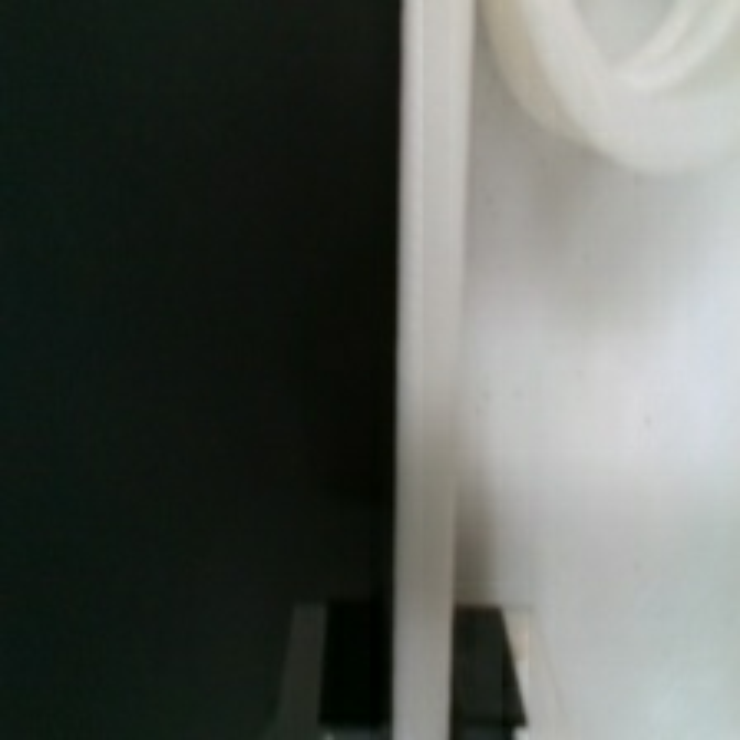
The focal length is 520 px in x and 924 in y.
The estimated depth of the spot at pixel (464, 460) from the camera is 8.6 cm.
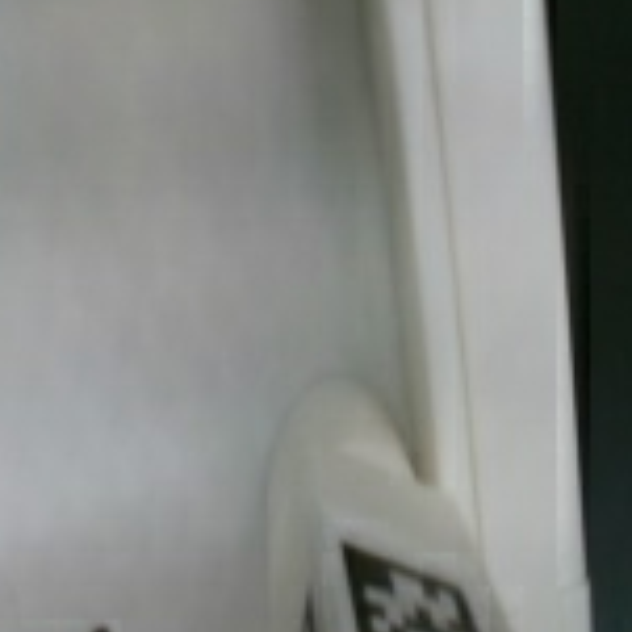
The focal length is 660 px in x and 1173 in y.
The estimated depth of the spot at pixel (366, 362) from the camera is 14.9 cm.
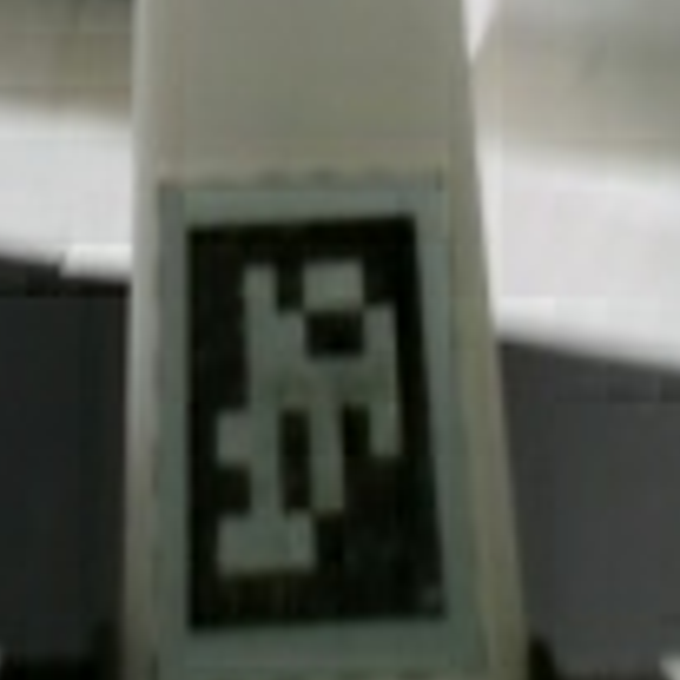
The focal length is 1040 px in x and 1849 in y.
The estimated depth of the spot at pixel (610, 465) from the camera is 28.4 cm.
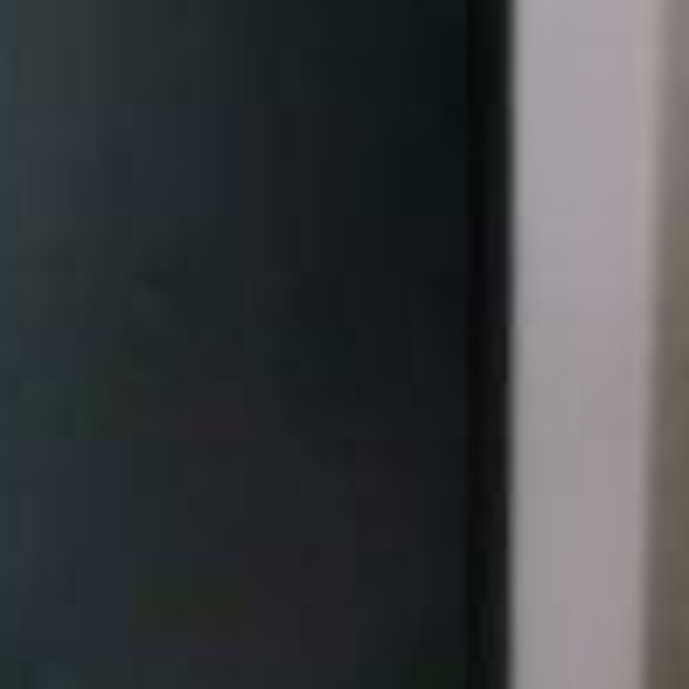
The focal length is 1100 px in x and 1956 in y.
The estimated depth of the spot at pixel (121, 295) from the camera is 10.2 cm.
